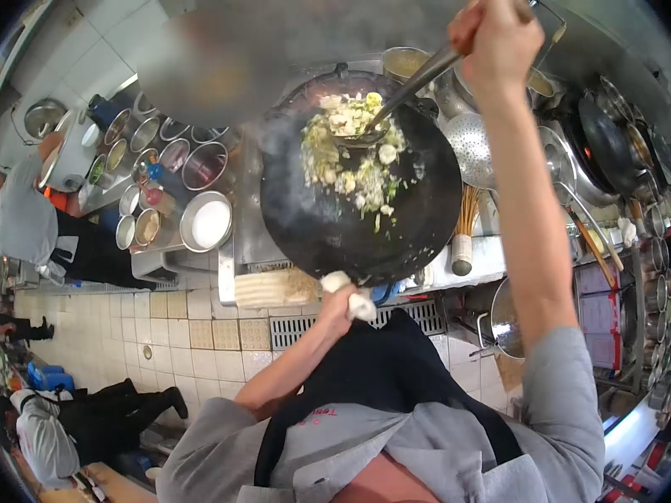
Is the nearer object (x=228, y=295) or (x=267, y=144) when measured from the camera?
(x=267, y=144)

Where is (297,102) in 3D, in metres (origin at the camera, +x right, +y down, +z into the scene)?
(-0.113, -0.439, 0.665)

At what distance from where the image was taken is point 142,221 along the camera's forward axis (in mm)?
692

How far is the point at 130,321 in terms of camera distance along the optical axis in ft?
4.92

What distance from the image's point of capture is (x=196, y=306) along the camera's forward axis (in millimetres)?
1481

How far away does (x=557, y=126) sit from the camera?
620mm

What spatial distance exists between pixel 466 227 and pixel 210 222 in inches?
26.57

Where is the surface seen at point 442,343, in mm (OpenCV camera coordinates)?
(580, 500, 1261)

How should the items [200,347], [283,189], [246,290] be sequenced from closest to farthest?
[283,189] < [246,290] < [200,347]

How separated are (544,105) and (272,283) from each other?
3.984 ft

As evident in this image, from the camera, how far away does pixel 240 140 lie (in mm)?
766

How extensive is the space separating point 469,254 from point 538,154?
396 mm

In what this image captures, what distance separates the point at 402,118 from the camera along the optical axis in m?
0.53

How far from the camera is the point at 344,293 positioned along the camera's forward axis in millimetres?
473

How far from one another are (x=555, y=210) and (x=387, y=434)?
0.827ft

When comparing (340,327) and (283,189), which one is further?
(283,189)

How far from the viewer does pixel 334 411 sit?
0.22 meters

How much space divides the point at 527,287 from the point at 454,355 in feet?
4.12

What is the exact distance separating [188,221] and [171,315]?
48.41 inches

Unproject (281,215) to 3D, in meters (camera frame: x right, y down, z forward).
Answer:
(-0.119, -0.080, 0.562)

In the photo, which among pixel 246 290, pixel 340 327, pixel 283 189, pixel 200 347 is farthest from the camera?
pixel 200 347

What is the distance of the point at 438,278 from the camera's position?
0.56 m
